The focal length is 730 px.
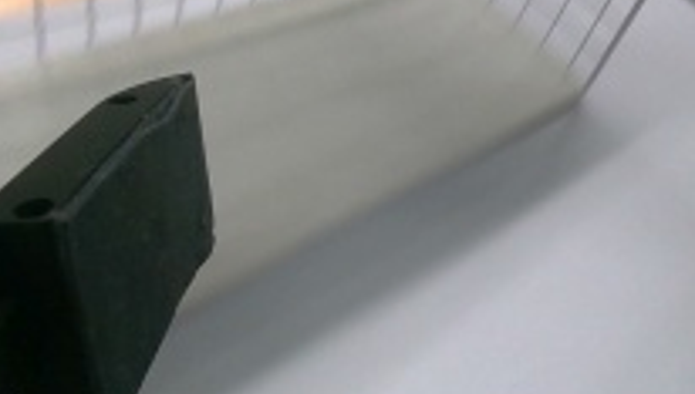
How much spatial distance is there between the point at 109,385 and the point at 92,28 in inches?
12.51

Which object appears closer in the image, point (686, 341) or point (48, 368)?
point (48, 368)

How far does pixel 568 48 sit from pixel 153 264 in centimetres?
47.1

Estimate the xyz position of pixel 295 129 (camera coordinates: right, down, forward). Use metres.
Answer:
(-0.026, -0.035, 0.378)

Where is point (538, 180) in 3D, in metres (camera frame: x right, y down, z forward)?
(0.111, -0.010, 0.419)

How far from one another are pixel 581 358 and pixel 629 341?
3.2 cm

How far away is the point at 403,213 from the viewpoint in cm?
37.9

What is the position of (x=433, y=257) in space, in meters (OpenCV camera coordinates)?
(0.044, 0.030, 0.366)

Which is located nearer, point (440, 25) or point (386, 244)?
point (386, 244)

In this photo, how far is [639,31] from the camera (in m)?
0.551

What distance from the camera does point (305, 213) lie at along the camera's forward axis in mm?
347

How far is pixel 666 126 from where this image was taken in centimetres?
48.2

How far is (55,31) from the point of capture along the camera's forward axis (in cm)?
38.6

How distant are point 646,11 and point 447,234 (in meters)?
0.323

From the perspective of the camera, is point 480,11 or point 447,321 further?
point 480,11

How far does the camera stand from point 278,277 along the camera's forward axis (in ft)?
1.113

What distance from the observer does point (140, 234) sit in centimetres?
8.8

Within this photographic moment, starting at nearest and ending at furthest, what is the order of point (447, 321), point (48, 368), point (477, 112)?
point (48, 368)
point (447, 321)
point (477, 112)

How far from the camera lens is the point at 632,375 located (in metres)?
0.349

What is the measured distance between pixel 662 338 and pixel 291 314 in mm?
191

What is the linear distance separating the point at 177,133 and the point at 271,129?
28.0cm

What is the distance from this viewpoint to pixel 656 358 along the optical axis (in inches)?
14.13

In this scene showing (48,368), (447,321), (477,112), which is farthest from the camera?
(477,112)
